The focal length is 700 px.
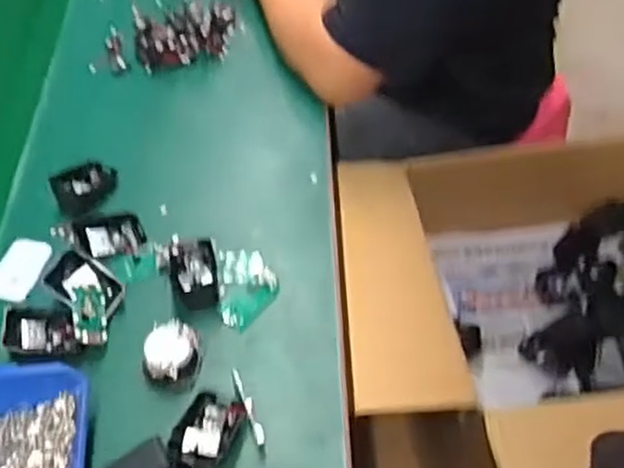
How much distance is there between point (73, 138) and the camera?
79.7 centimetres

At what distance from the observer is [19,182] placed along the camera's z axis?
755 mm

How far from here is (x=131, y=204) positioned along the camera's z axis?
2.424ft

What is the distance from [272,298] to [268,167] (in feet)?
0.58

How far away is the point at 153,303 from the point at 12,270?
0.15 metres

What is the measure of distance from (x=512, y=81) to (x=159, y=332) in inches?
24.99

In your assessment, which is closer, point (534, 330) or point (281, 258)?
point (281, 258)

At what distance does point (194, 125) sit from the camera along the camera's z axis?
2.708 feet

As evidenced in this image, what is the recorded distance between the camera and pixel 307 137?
796mm

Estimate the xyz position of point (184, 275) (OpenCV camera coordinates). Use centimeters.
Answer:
(-12.0, 3.9, 65.2)

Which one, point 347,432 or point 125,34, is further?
point 125,34

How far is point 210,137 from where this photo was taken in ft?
2.67

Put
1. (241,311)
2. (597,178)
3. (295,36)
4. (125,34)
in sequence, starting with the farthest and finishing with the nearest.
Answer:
(597,178) → (125,34) → (295,36) → (241,311)

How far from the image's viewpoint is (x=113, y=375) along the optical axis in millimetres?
613

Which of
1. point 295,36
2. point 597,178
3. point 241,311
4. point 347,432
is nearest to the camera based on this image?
point 347,432

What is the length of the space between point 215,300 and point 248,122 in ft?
0.86

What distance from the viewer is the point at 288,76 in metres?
0.86

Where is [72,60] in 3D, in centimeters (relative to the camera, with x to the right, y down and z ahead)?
(-30.8, -22.3, 88.8)

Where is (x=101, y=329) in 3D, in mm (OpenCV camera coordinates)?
(-192, 87, 633)

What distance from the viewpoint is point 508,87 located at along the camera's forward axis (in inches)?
39.27

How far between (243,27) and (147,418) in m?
0.53

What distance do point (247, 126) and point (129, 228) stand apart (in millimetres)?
201

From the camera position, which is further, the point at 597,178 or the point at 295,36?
the point at 597,178
